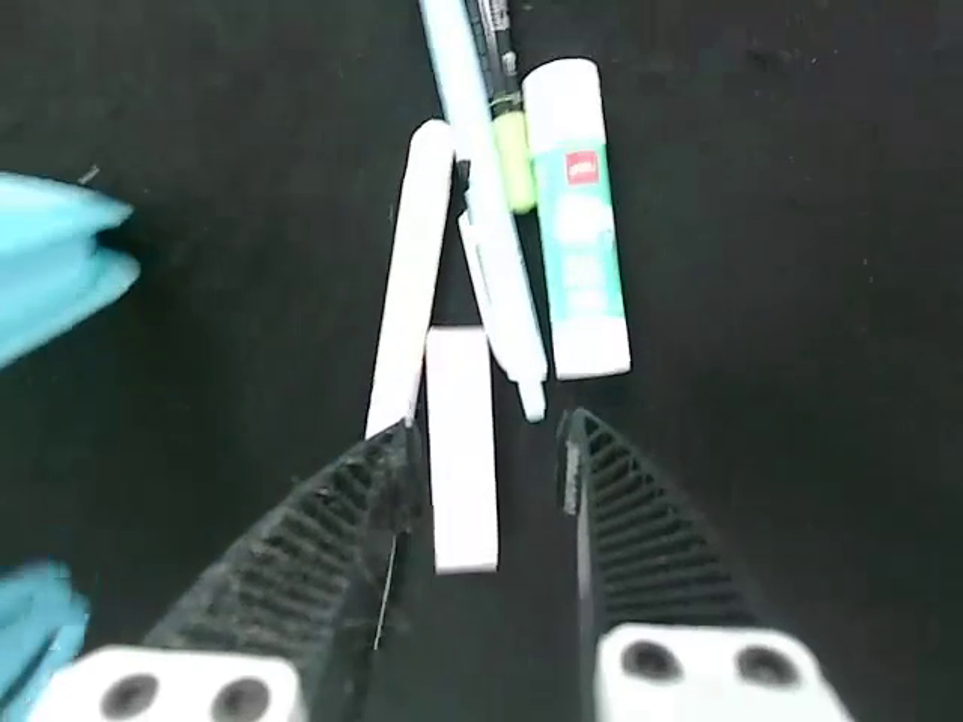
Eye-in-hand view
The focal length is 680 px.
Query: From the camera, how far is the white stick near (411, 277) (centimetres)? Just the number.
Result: 19
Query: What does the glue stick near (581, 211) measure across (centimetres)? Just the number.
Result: 2
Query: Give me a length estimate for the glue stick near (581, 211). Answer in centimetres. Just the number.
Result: 8
